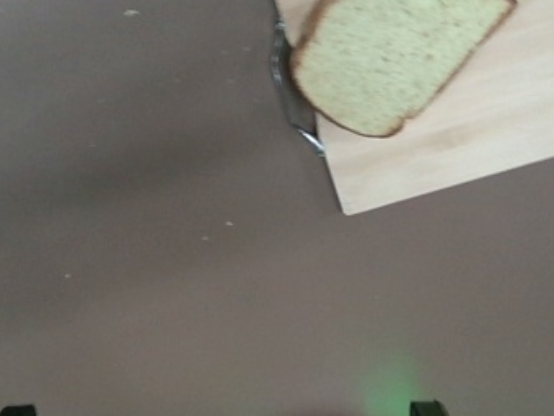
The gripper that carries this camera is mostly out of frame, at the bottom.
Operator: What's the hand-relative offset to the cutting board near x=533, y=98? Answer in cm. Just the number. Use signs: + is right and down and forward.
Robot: (+22.1, -8.7, +33.5)
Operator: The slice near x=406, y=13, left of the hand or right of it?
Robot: right
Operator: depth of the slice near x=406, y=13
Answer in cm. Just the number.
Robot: 43.7
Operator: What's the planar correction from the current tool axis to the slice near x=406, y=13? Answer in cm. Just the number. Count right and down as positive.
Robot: (+11.0, -14.5)
